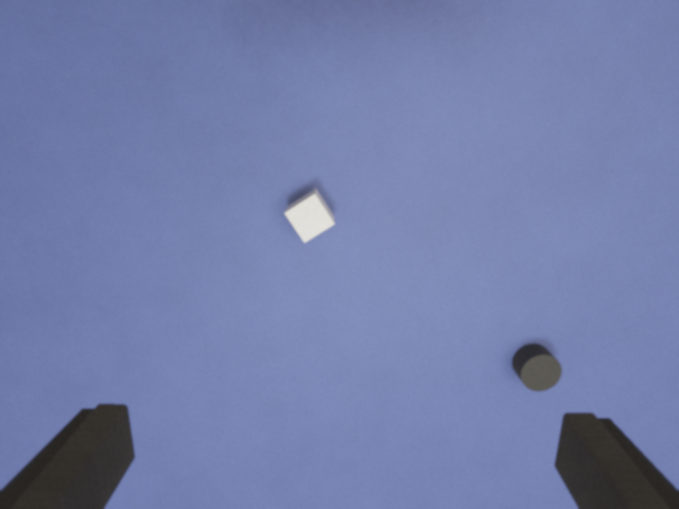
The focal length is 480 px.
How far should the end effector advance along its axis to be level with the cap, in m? The gripper's remaining advance to be level with the cap is 0.304 m.
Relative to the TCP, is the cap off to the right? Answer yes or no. yes
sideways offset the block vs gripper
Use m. Measured sideways from the fingers, the position of the block is 0.030 m left.
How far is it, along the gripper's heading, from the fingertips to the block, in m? Along where the gripper points, the separation between its tips and the block is 0.293 m.
